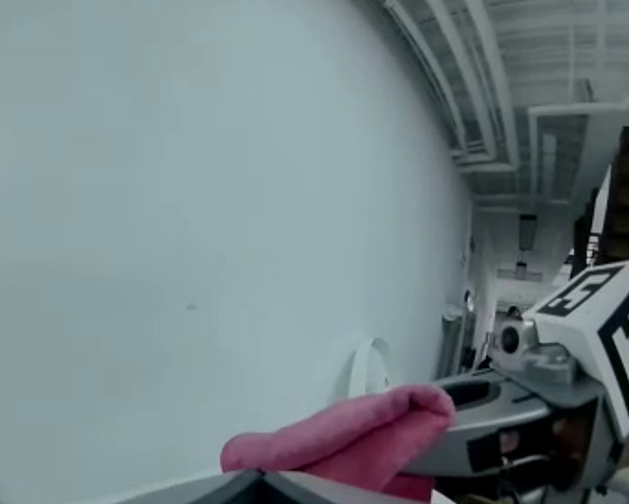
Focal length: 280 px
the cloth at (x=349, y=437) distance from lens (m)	0.125
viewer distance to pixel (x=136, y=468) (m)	0.375
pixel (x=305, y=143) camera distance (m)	0.883
